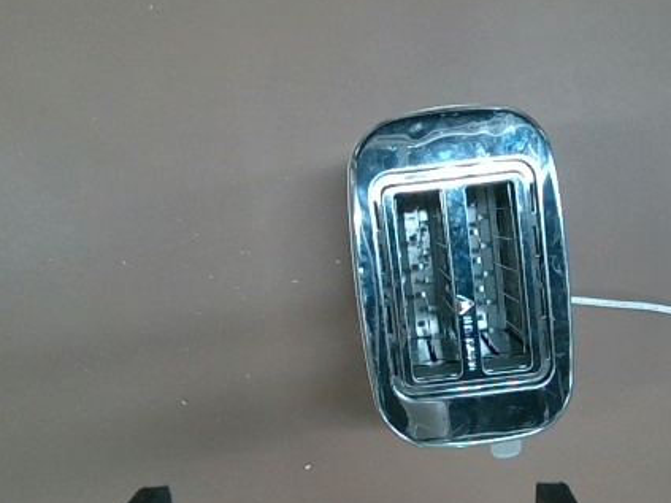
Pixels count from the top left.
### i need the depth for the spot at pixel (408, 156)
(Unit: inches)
Approximately 17.2 in

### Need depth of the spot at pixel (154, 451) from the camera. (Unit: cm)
Approximately 66.0 cm

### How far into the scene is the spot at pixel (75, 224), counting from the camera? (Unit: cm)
Approximately 65.7 cm

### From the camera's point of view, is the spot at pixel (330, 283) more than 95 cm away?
No

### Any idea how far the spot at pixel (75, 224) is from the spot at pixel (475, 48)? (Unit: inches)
Approximately 17.5 in

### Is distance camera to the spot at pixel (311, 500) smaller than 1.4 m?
Yes

